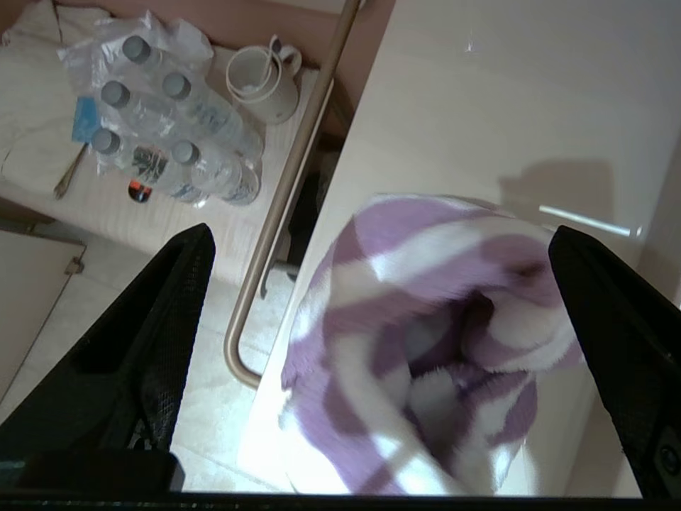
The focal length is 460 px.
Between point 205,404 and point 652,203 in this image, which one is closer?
point 652,203

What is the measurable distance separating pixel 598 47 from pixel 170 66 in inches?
21.11

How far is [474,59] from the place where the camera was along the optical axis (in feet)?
1.140

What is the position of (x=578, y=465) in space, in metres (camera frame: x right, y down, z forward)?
(0.149, 0.132, 0.285)

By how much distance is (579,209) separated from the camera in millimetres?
314

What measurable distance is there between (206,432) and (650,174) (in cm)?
119.6

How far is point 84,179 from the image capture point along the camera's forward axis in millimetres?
878

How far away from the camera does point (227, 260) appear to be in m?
0.802

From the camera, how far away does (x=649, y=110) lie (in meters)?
0.313

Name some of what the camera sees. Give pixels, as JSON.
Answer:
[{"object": "towel", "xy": [424, 341]}, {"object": "metal rail", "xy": [284, 184]}]

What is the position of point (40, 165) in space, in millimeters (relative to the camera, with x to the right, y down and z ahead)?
(-562, -170, 858)

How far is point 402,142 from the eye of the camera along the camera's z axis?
1.146 feet

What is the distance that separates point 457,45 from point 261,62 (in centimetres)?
45.2

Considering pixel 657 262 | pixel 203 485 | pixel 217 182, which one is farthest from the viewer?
pixel 203 485

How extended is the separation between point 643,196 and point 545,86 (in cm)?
10.3

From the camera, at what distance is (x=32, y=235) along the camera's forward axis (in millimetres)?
1185

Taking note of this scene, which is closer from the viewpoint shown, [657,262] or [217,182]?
[657,262]

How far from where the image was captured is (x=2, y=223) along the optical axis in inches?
45.73
